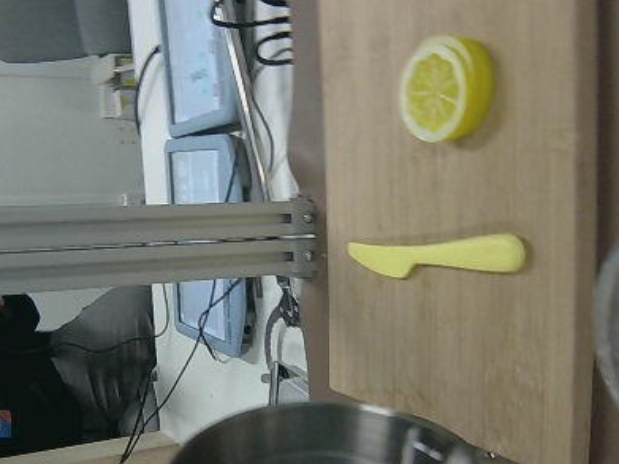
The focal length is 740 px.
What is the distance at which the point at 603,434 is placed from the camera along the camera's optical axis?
421mm

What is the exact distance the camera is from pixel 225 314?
0.984 metres

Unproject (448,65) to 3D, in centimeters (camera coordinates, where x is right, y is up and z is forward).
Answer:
(8.4, 10.1, 46.6)

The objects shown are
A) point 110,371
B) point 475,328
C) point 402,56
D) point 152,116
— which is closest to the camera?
point 475,328

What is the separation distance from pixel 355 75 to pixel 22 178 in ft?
6.666

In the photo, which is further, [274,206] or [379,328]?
[274,206]

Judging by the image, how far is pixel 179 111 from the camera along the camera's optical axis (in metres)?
1.082

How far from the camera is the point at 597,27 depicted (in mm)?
421

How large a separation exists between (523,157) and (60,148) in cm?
221.8

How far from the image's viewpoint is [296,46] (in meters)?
0.670

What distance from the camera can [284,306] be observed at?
2.883ft

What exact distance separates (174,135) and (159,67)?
0.166 m

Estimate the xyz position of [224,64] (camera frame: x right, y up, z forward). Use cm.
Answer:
(-10.9, 21.2, 94.5)

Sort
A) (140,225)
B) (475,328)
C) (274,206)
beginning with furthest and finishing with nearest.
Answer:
1. (274,206)
2. (140,225)
3. (475,328)

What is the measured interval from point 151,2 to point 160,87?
0.473 ft

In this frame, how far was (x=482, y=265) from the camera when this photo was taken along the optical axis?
465 mm

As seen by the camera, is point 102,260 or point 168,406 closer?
point 102,260

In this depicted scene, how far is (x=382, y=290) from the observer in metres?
0.559

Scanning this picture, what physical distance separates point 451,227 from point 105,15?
5.485 feet

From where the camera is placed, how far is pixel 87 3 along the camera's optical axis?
1.948 metres

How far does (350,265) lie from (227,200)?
1.304ft

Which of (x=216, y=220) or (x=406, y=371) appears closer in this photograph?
(x=406, y=371)

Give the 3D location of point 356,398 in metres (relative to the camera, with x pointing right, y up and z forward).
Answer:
(0.038, -0.133, 0.584)
